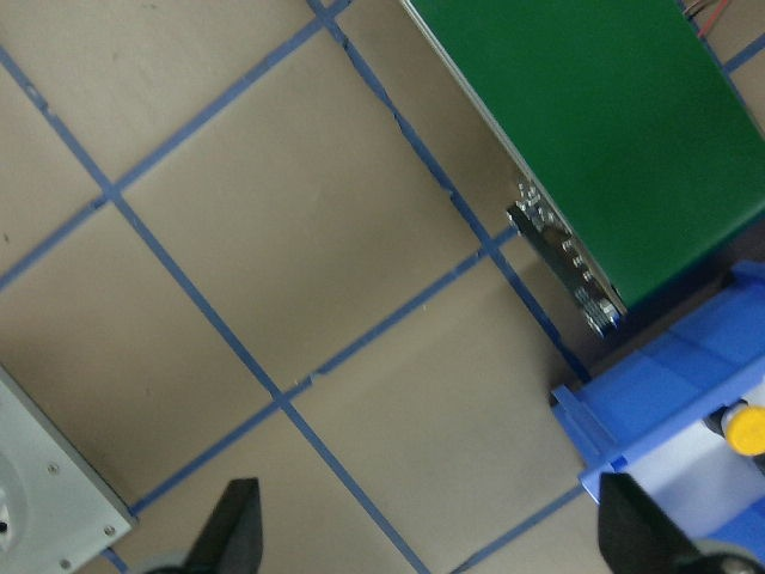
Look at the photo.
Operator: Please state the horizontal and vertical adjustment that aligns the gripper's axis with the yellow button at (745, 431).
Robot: 25 cm right / 8 cm down.
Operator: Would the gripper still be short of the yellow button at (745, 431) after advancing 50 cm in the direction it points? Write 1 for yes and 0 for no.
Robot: 0
